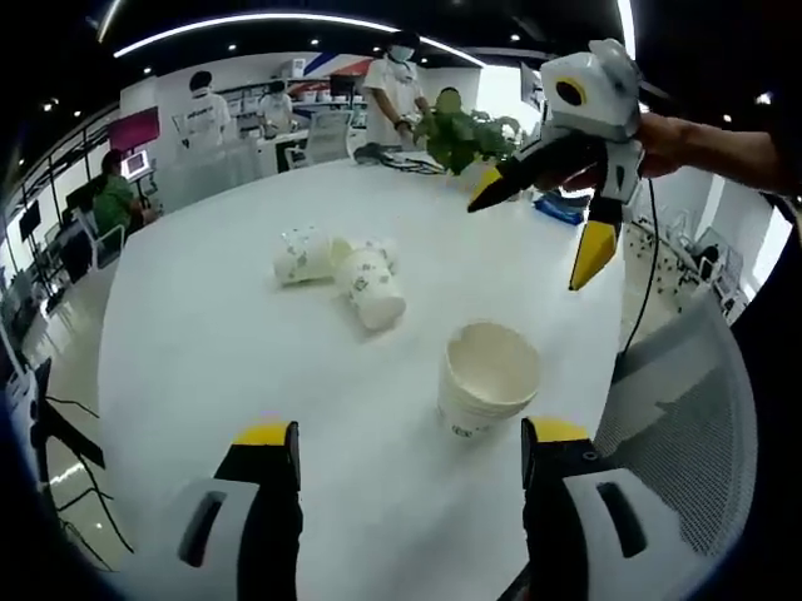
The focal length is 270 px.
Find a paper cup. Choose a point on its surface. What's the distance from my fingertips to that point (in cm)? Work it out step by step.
Where the fingertips would meet: at (402, 403), depth ≈ 12.4 cm
Paper cup: at (366, 281), depth ≈ 30.4 cm
Forward = object depth - fingertip depth = 30.4 - 12.4 = 18.0 cm
Right of the fingertips ≈ -4.5 cm
Down from the fingertips ≈ -7.4 cm
Total distance = √(forward² + right² + down²) = √(18.0² + (-4.5)² + (-7.4)²) = 20.0 cm
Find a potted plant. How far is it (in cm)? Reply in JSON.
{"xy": [466, 143], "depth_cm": 69.0}
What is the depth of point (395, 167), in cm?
97.4
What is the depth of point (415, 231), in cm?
54.0
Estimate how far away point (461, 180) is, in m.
0.821
